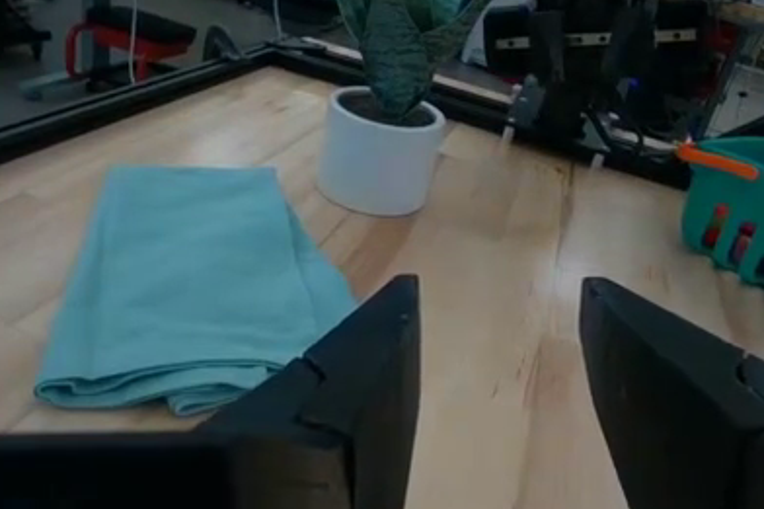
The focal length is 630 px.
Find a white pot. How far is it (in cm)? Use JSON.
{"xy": [377, 162], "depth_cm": 47.9}
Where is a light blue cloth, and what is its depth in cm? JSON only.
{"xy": [209, 291], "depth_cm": 34.6}
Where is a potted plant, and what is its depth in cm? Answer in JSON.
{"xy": [408, 18], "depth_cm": 42.5}
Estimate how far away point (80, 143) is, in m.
0.488
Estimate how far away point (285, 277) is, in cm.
37.6
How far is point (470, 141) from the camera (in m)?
0.711
